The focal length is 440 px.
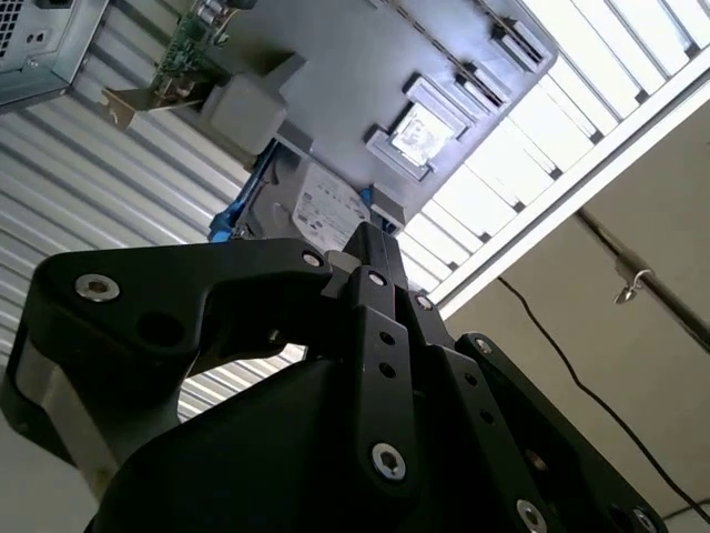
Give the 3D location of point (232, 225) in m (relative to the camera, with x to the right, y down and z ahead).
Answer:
(-0.062, -0.020, 0.225)

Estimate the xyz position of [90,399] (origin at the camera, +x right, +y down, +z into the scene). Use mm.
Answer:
(-40, 20, 66)

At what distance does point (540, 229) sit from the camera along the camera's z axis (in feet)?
1.270

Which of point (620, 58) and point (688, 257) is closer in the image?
point (620, 58)

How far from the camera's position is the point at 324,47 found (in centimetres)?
30.7

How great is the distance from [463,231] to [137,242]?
29.7 centimetres

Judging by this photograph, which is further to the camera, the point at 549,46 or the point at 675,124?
the point at 675,124

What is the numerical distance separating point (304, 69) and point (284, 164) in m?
0.073

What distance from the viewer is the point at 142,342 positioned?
2.59 inches

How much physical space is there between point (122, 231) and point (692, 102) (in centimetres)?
48.2

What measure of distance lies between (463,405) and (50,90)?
0.351 metres

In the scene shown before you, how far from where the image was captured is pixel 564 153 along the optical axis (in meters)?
0.354

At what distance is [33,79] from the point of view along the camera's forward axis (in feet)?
0.967

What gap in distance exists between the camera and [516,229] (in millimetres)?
390

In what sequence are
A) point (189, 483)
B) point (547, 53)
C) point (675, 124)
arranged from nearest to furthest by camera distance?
point (189, 483) → point (547, 53) → point (675, 124)

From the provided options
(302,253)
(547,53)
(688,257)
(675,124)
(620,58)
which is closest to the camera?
(302,253)

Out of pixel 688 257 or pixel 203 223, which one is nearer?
pixel 203 223

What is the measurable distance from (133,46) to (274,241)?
290 mm

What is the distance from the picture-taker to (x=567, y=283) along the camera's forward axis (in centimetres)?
137.8

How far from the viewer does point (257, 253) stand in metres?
0.103

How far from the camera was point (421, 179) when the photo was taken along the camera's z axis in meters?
0.349

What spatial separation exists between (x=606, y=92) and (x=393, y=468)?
0.363m

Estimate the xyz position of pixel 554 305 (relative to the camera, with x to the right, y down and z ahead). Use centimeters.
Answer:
(65.2, 13.1, 142.2)
